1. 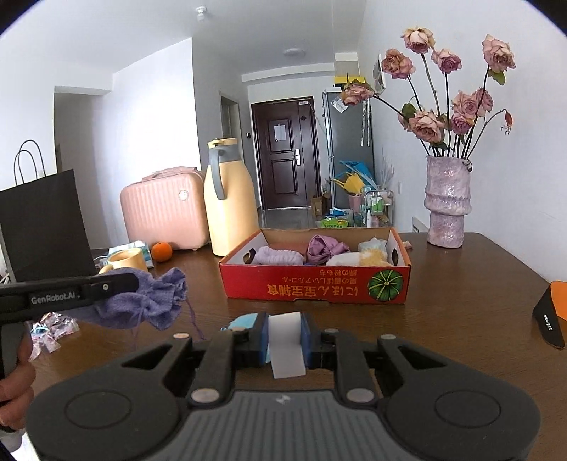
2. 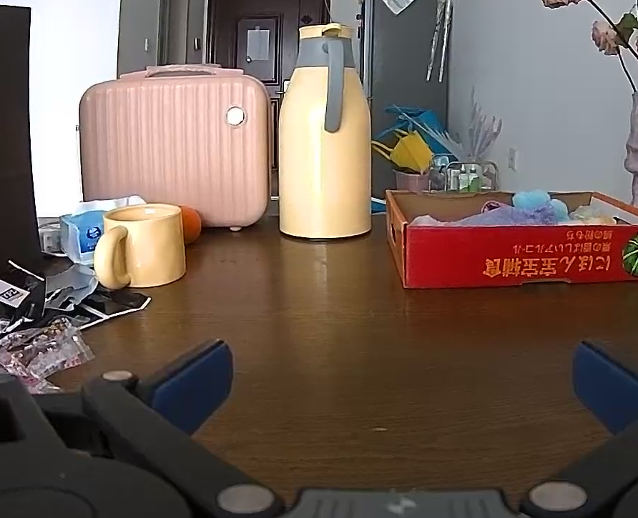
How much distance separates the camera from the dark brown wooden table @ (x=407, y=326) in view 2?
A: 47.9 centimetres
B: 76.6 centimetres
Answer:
A
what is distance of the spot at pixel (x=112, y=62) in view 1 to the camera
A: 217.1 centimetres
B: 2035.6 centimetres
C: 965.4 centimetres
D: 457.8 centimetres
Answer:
A
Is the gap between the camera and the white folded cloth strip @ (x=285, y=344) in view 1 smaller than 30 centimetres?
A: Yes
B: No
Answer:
A
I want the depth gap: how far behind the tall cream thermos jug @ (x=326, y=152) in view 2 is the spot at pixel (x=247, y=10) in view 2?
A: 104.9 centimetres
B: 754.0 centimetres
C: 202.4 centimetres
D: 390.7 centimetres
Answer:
D
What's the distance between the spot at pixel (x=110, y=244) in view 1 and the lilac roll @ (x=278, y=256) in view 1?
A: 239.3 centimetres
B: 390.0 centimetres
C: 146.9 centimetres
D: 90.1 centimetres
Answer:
B
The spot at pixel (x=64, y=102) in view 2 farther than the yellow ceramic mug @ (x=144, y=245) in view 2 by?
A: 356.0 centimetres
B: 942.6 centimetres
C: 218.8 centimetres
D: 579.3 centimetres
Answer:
C
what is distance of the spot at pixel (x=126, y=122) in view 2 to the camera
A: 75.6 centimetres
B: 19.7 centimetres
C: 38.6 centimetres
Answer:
A
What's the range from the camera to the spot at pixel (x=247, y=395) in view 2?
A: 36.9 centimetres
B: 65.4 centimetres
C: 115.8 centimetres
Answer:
A
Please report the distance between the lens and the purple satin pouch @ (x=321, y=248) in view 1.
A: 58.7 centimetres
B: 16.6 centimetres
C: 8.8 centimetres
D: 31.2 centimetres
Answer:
A
